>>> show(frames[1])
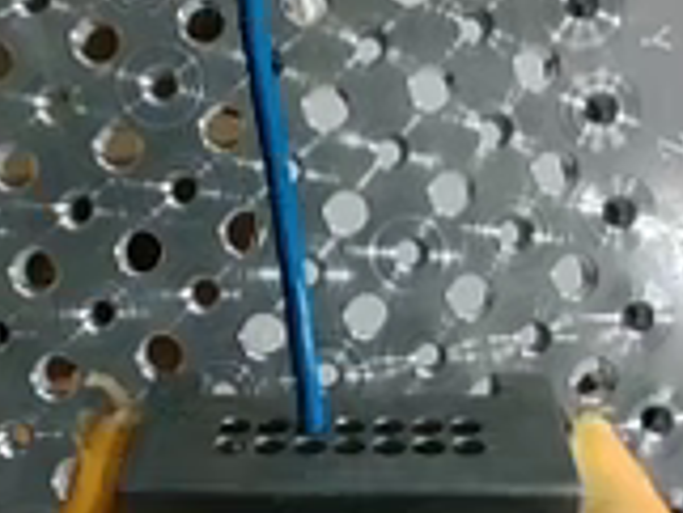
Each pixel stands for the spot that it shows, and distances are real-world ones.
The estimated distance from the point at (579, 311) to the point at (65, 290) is 10 cm.
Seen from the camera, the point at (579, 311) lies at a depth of 24 cm.
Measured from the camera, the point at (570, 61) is 24 cm away.
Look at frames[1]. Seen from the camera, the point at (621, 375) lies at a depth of 24 cm.
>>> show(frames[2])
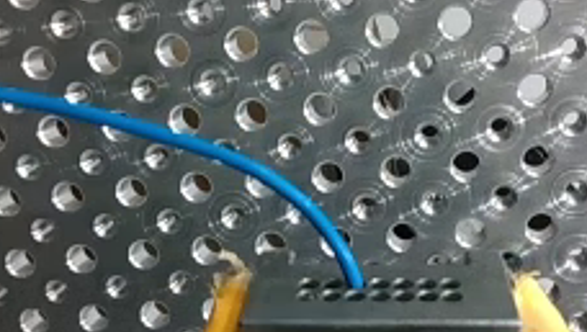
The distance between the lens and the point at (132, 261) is 24 cm.
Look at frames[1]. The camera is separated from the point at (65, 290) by 24 cm.
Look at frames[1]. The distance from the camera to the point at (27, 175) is 24 cm.
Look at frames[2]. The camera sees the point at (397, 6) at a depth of 21 cm.
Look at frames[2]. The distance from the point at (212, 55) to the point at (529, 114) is 9 cm.
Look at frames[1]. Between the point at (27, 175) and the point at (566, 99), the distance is 10 cm.
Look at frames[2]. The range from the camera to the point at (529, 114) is 21 cm.
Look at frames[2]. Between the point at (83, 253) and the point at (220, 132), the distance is 6 cm.
